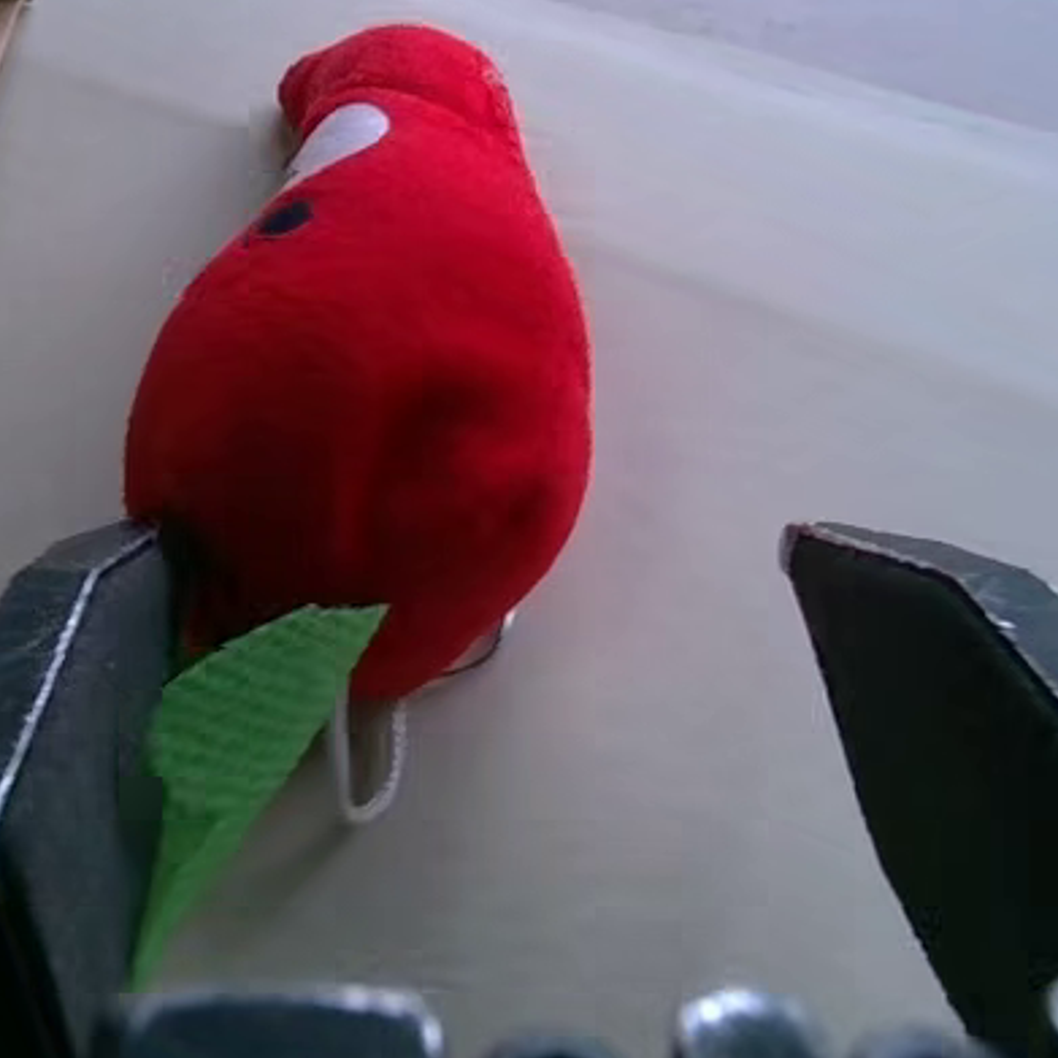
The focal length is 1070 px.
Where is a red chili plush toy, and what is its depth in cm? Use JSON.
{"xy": [358, 428], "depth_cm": 9.3}
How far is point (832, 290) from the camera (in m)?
0.155
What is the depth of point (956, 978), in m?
0.076
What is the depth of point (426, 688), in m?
0.114
